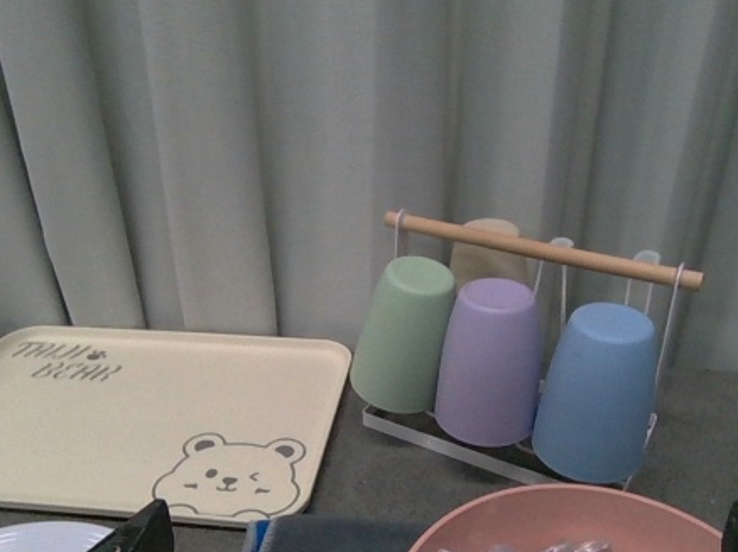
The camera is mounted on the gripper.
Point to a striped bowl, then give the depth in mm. can't see any striped bowl
Give a pixel on the pink bowl, and its distance along the optical axis in mm. column 500, row 527, 381 mm
